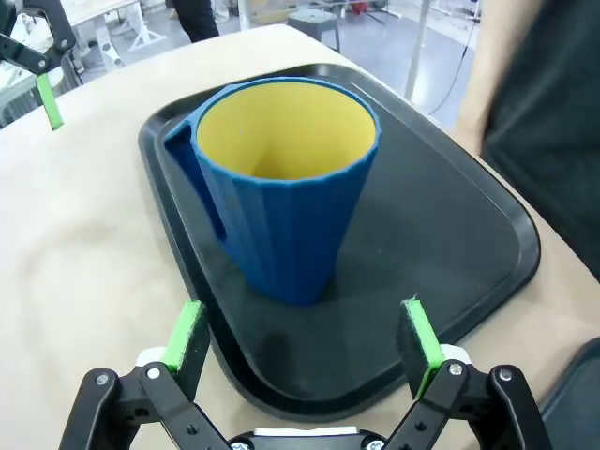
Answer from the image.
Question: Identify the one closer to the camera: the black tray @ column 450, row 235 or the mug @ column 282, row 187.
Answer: The mug

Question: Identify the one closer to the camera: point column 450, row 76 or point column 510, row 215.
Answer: Point column 510, row 215

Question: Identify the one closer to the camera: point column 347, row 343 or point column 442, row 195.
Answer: Point column 347, row 343

